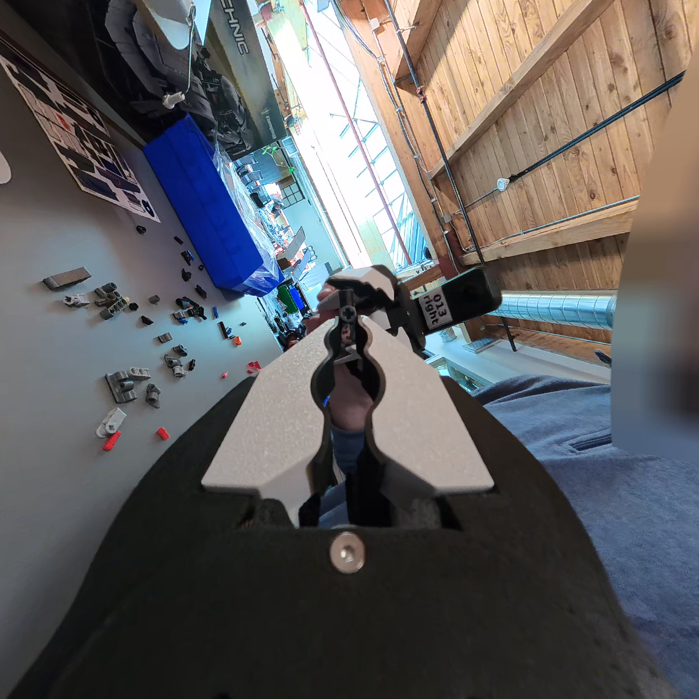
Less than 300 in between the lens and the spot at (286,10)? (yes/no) Yes.
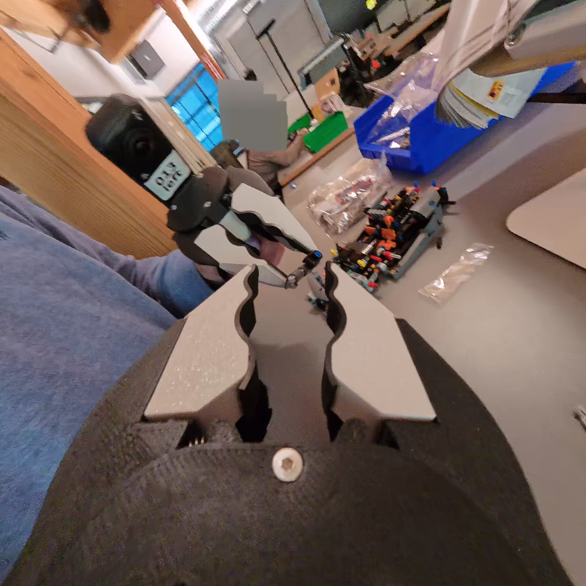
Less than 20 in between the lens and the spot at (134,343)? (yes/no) Yes.
